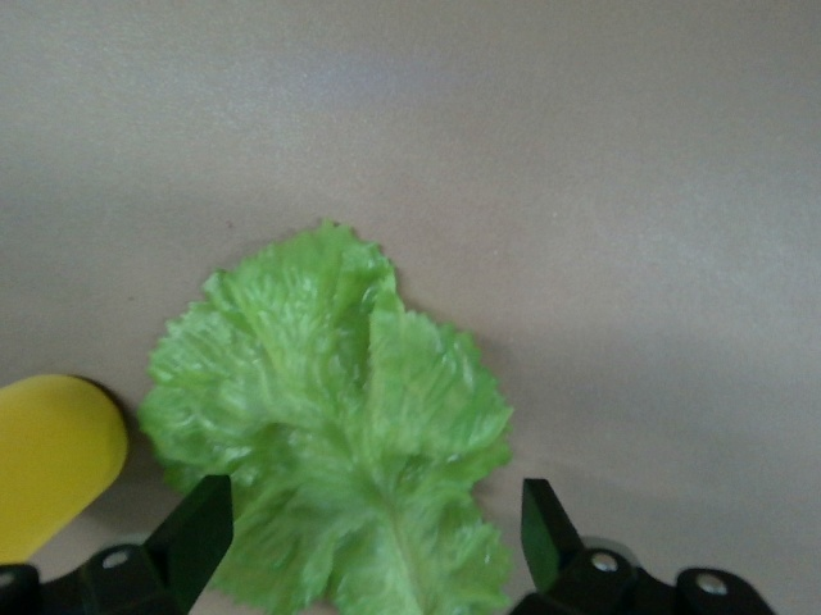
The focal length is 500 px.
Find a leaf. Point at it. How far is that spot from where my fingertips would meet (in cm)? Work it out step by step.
Where the fingertips would meet: at (381, 490), depth ≈ 16.4 cm
Leaf: at (336, 437), depth ≈ 16.4 cm
Ahead = object depth - fingertip depth = 16.4 - 16.4 = 0.0 cm
Right of the fingertips ≈ -1.5 cm
Down from the fingertips ≈ -1.7 cm
Straight-line distance = √(ahead² + right² + down²) = √(0.0² + (-1.5)² + (-1.7)²) = 2.3 cm
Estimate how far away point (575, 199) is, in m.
0.164
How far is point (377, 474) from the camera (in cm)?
16.4
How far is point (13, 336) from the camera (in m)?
0.173
